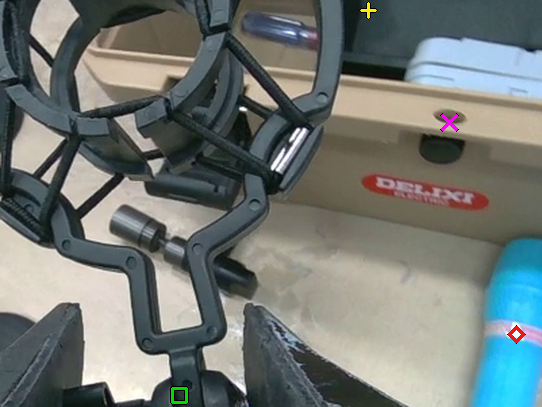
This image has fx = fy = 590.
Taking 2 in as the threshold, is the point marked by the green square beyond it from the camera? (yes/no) Yes
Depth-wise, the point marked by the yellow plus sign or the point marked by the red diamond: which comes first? The point marked by the red diamond
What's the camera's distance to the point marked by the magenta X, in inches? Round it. 12 in
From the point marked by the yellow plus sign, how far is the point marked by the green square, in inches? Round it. 17 in
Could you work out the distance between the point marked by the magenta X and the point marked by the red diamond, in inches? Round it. 6 in
